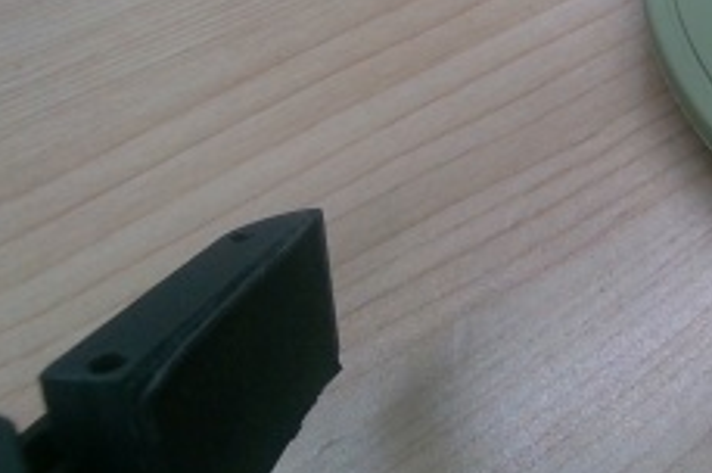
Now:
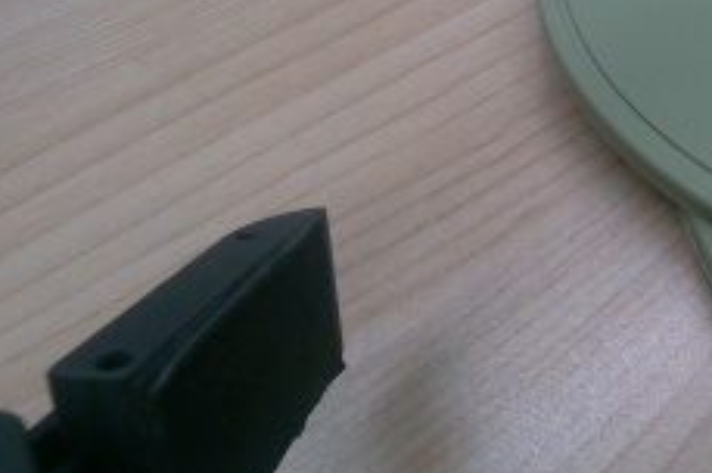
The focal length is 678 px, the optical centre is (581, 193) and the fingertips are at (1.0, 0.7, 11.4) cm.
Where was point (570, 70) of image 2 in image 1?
[669, 58]
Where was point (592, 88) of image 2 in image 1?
[688, 77]
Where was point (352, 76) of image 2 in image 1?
[446, 67]
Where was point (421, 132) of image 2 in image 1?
[517, 126]
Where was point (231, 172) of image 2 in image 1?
[327, 160]
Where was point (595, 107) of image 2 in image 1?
[689, 96]
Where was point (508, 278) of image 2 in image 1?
[609, 277]
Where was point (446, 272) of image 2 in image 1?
[545, 268]
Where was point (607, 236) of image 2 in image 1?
[709, 238]
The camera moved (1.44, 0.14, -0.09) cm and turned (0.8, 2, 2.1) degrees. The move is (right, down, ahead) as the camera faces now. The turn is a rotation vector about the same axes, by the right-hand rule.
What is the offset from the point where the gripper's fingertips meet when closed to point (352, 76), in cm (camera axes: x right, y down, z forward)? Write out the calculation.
In image 1: (446, 67)
Lens distortion: small
With the camera's turn undone = (446, 67) rotated by (-0.8, -2, -2.1) degrees = (417, 81)
Shift in x = 417 − 352 = 65 px
Pixels from centre = 417 − 581 = -164 px
Depth = (focal length × move right − pixels from centre × move ahead) / shift = (678 × 1.44 − (-164) × (-0.09)) / 65 = (976.32 − 14.76) / 65 = 961.56 / 65 = 14.8 cm
Right of the camera = (x − centre x) × depth / focal length = (352 − 581) × 14.8 / 678 = -5.0 cm
Down from the camera = (y − centre y) × depth / focal length = (76 − 193) × 14.8 / 678 = -2.6 cm
Offset = (right, down, depth) − fingertips = (-5.0, -2.6, 14.8) − (1.0, 0.7, 11.4) = (-6.0, -3.3, 3.4) cm
Between the fingers? no
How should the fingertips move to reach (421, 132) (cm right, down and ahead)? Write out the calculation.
In image 1: (517, 126)
Lens distortion: small
With the camera's turn undone = (517, 126) rotated by (-0.8, -2, -2.1) degrees = (491, 138)
Shift in x = 491 − 421 = 70 px
Pixels from centre = 491 − 581 = -90 px
Depth = (focal length × move right − pixels from centre × move ahead) / shift = (678 × 1.44 − (-90) × (-0.09)) / 70 = (976.32 − 8.1) / 70 = 968.22 / 70 = 13.8 cm
Right of the camera = (x − centre x) × depth / focal length = (421 − 581) × 13.8 / 678 = -3.3 cm
Down from the camera = (y − centre y) × depth / focal length = (132 − 193) × 13.8 / 678 = -1.2 cm
Offset = (right, down, depth) − fingertips = (-3.3, -1.2, 13.8) − (1.0, 0.7, 11.4) = (-4.3, -1.9, 2.4) cm
Between the fingers? no
